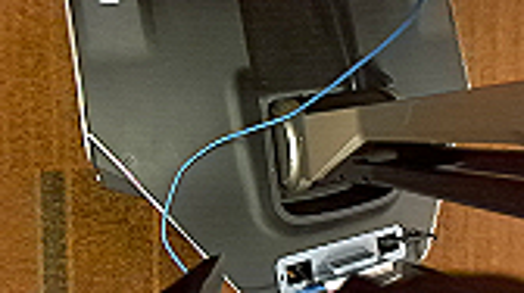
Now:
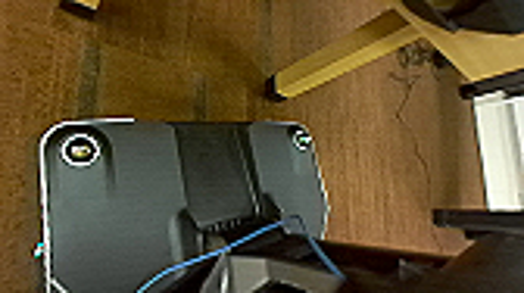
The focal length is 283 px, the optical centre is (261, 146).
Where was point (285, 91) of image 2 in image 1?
out of view
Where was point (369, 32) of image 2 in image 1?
out of view
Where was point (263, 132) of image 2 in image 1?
out of view
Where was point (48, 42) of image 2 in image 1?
out of view
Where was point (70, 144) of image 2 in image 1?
out of view
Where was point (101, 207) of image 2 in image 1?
[138, 56]
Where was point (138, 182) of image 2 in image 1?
[183, 27]
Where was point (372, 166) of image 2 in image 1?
out of view
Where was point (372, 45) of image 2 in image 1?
out of view
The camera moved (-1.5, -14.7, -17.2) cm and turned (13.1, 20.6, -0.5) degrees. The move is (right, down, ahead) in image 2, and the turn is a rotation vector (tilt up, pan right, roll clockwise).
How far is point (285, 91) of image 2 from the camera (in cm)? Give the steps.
Match in image 1: out of view, so can't triangulate
Depth ≈ 108.0 cm
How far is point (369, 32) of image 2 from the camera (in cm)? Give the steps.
Match in image 1: out of view, so can't triangulate
Depth ≈ 79.5 cm
